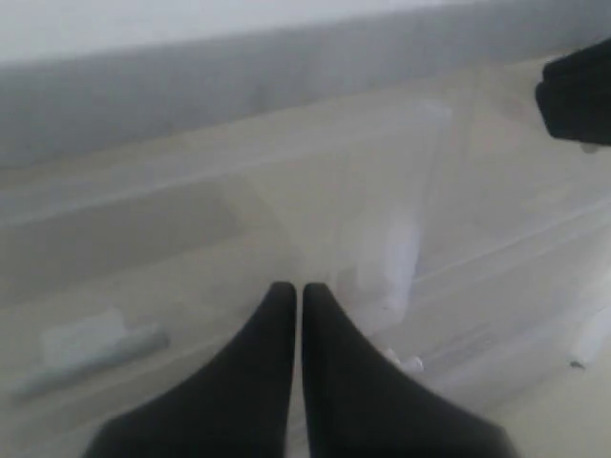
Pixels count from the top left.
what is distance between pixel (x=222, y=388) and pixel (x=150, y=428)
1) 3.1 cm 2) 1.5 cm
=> 2
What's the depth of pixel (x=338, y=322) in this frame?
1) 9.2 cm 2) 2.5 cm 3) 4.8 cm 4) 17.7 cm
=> 1
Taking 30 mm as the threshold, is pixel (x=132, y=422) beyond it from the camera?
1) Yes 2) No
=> 1
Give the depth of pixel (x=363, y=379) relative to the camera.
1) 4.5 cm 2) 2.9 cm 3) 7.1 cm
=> 3
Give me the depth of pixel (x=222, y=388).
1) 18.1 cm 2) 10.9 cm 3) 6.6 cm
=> 3
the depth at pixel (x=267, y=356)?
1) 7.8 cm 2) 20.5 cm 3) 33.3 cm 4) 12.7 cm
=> 1
